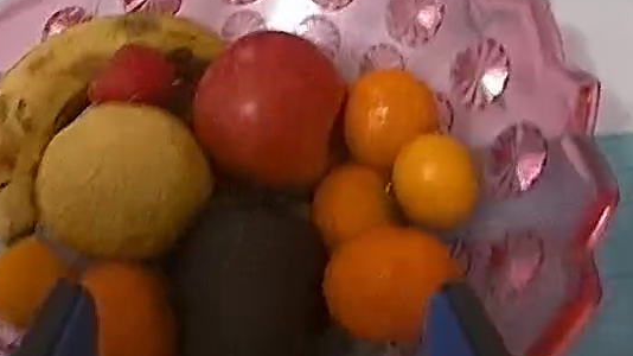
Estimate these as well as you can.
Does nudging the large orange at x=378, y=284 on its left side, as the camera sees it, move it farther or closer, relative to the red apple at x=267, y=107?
farther
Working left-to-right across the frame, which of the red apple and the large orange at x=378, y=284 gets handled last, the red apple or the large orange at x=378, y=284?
the large orange
